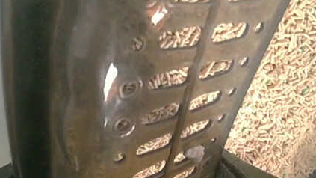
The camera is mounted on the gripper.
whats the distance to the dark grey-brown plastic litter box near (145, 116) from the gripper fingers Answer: 8.0 centimetres
